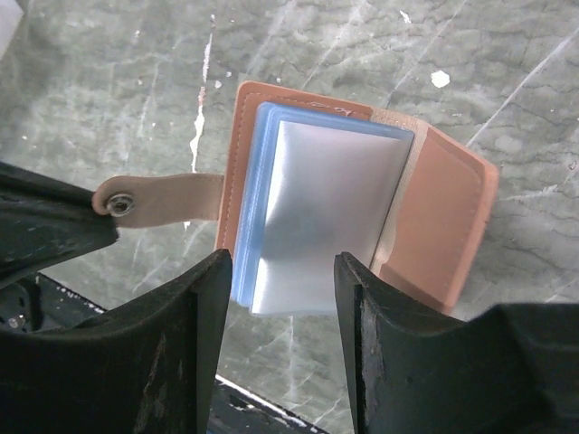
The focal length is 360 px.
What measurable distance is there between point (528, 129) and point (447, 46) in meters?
0.048

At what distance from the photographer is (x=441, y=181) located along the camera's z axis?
0.129 meters

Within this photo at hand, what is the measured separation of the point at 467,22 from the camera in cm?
14.2

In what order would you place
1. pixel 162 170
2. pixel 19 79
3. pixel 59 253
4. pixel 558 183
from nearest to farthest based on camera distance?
pixel 59 253 < pixel 558 183 < pixel 162 170 < pixel 19 79

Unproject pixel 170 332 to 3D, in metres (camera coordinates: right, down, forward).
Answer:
(-0.028, 0.026, 0.078)

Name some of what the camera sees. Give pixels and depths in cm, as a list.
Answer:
- inner pocket (443, 231): 12.5 cm
- credit cards (326, 208): 15.3 cm
- table (109, 90): 21.9 cm

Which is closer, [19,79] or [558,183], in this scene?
[558,183]

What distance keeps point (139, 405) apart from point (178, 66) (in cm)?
18.0

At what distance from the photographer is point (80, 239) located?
116 millimetres

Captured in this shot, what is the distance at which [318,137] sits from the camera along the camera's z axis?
142mm

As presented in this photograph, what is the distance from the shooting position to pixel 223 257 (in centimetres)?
13.9

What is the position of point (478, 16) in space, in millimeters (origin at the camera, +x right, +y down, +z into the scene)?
(72, -79, 140)

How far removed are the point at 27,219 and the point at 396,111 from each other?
0.476 ft

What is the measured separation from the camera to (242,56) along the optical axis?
181 millimetres

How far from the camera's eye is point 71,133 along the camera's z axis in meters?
0.242

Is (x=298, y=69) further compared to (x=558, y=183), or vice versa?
(x=298, y=69)

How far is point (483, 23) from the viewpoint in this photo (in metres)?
0.140

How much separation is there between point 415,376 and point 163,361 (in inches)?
1.98
